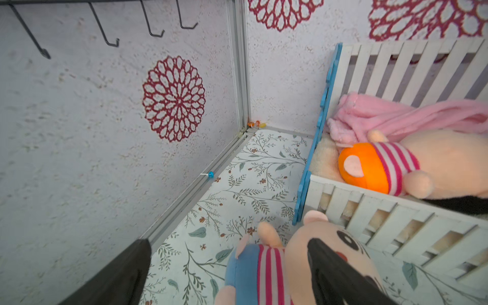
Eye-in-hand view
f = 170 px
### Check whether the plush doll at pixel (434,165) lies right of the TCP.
yes

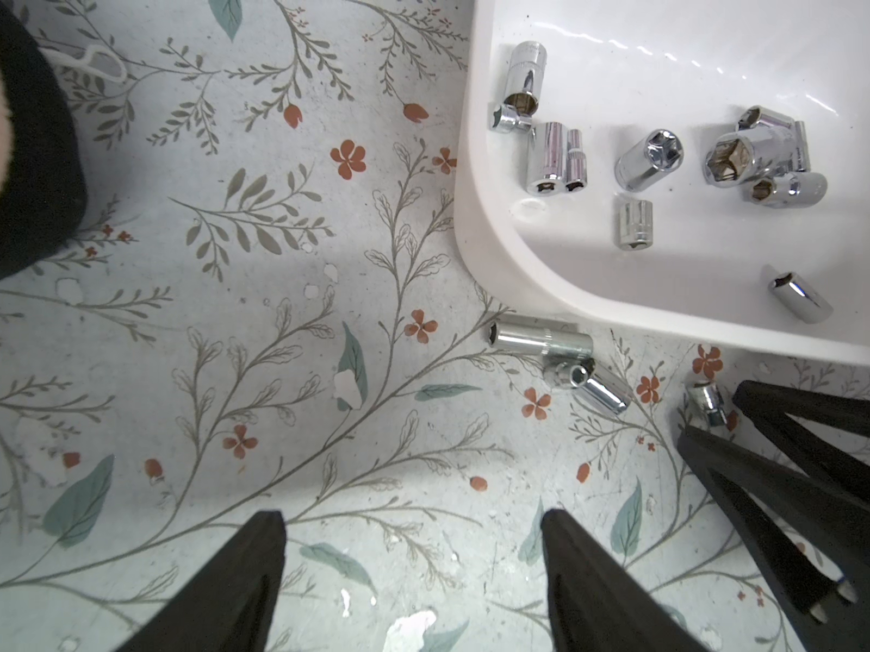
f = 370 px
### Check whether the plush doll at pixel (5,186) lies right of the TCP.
no

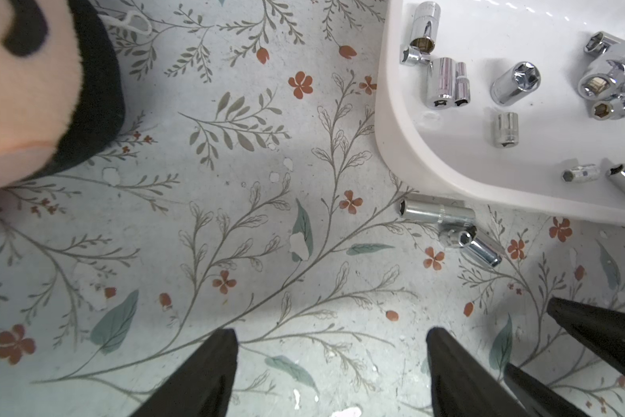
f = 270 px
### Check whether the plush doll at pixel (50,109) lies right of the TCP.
no

